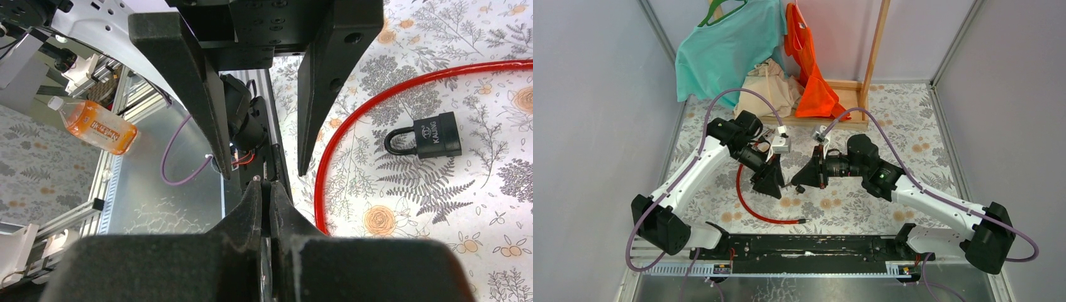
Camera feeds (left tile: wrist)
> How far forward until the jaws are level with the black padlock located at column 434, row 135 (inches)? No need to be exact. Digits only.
6
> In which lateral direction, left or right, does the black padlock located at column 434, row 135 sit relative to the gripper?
right
